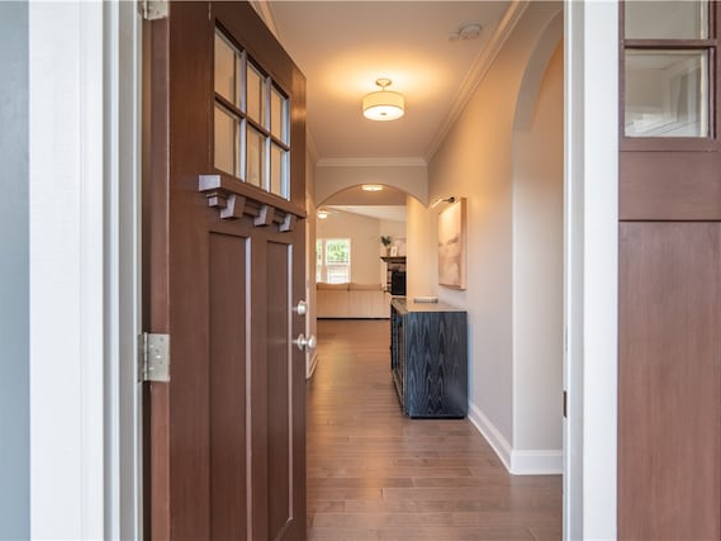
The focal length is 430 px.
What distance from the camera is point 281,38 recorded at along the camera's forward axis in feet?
8.60

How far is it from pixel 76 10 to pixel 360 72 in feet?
8.48

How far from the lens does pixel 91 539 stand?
77cm

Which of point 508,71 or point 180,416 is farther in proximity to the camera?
point 508,71

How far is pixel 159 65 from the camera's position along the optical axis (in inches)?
35.1

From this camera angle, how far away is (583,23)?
924 mm

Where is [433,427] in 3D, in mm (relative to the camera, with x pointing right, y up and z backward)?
(570, -1220, -3323)

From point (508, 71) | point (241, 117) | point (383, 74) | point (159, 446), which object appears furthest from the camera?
point (383, 74)

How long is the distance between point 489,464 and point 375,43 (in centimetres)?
273

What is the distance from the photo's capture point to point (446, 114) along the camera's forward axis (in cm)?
397

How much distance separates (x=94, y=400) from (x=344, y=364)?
4833 mm

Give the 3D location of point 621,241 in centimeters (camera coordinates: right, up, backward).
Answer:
(56, 6, -92)

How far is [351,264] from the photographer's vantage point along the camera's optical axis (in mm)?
14147

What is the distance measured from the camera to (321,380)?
15.2ft

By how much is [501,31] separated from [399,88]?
102 cm

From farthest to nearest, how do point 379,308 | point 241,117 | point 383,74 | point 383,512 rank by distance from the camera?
point 379,308, point 383,74, point 383,512, point 241,117

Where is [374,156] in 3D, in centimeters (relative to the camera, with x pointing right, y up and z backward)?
(18, 146, -547)

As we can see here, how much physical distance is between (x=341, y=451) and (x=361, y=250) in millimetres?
11398

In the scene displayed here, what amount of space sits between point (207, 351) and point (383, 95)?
9.12ft

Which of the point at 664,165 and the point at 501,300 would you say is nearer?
the point at 664,165

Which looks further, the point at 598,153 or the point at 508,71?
the point at 508,71

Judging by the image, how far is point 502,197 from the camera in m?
2.76

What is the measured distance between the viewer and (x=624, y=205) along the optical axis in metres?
0.91
